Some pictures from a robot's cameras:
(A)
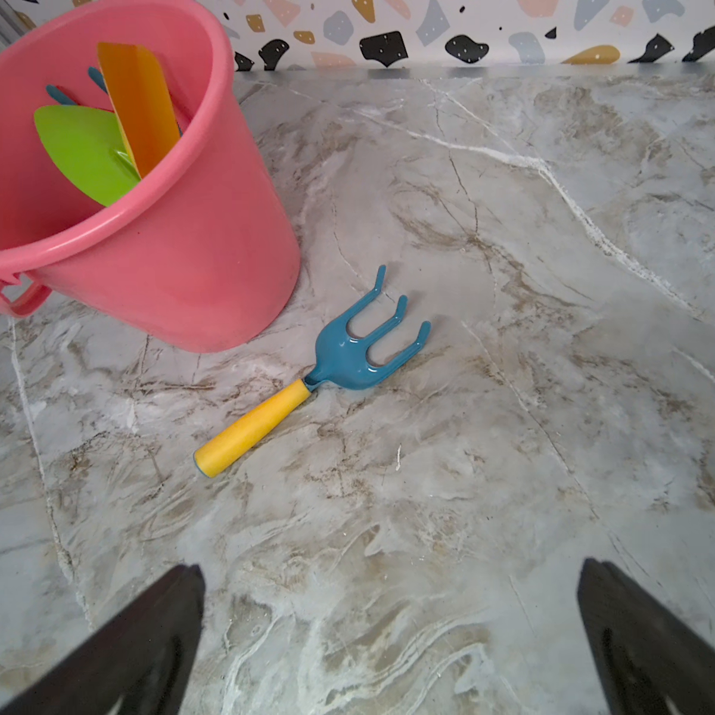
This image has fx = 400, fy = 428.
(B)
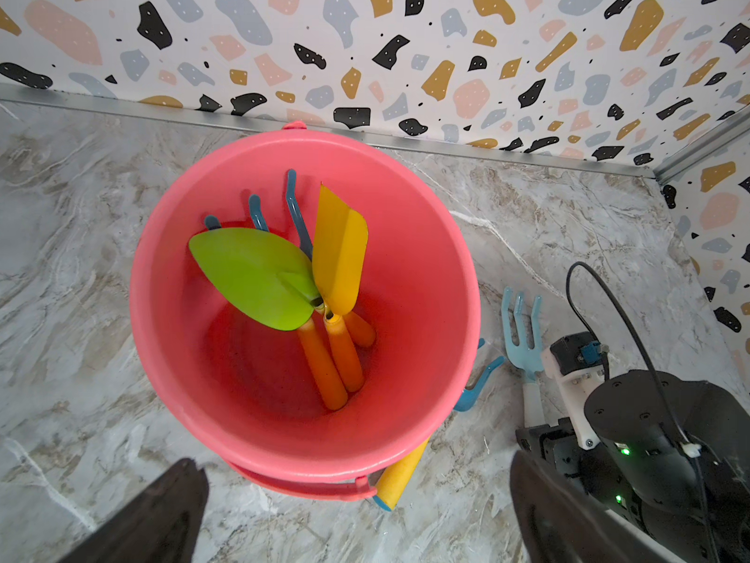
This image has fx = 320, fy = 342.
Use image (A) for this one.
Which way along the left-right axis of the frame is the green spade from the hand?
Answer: left
